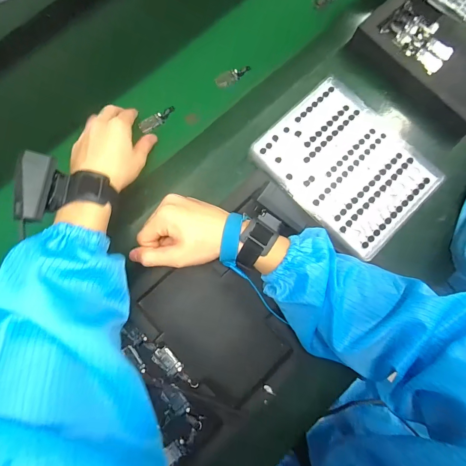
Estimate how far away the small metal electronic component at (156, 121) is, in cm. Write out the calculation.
Edge pixels: (140, 130), (174, 108)
Actual size ≈ 6.1 cm
Apparent size = sqrt((174 - 140)^2 + (130 - 108)^2) = 40 px
Focal length ≈ 310 px
Distance = focal length * actual size / apparent size = 310 * 6.1 / 40 = 47.3 cm
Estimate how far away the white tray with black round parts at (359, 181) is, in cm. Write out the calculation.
Edge pixels: (285, 113), (404, 224)
Actual size ≈ 22.3 cm
Apparent size = sqrt((404 - 285)^2 + (224 - 113)^2) = 163 px
Distance = focal length * actual size / apparent size = 310 * 22.3 / 163 = 42.4 cm
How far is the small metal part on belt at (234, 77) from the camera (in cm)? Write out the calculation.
Edge pixels: (215, 84), (250, 67)
Actual size ≈ 6.0 cm
Apparent size = sqrt((250 - 215)^2 + (84 - 67)^2) = 39 px
Distance = focal length * actual size / apparent size = 310 * 6.0 / 39 = 47.7 cm
